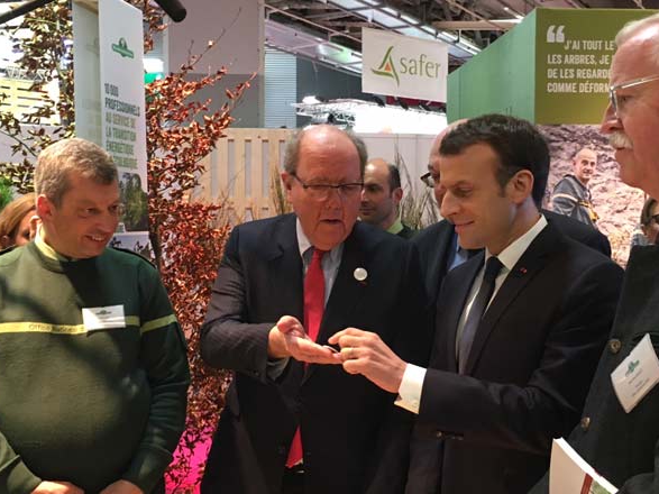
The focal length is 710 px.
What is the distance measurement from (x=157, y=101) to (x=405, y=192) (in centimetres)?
500

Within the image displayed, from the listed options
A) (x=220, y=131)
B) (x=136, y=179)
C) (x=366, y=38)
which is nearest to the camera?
(x=136, y=179)

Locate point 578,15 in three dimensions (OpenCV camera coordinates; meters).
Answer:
(1.44, -1.34, 4.09)

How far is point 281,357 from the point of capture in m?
1.79

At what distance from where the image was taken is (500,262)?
5.79ft

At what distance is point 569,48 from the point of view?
13.5ft

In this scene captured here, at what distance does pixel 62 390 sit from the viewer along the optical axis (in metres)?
1.83

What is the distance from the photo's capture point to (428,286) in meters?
2.47

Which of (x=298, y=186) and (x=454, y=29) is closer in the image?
(x=298, y=186)

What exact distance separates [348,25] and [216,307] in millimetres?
10176

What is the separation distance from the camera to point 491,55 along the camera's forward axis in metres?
5.57

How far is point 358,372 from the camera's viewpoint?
1583 millimetres

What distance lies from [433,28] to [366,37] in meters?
3.87

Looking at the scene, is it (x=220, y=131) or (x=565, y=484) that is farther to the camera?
(x=220, y=131)

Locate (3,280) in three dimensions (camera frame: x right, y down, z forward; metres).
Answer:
(-0.87, 0.09, 1.90)

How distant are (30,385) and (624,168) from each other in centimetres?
150

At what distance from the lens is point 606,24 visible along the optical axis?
4104mm

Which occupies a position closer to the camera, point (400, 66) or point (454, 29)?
point (400, 66)

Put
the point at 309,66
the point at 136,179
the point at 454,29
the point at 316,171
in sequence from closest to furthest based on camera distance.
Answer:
the point at 316,171, the point at 136,179, the point at 454,29, the point at 309,66

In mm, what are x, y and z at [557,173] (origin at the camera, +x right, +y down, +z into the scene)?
(1335, -431, 4129)

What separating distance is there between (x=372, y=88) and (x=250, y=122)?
1.54 meters

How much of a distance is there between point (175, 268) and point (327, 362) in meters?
2.15

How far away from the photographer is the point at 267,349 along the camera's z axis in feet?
5.76
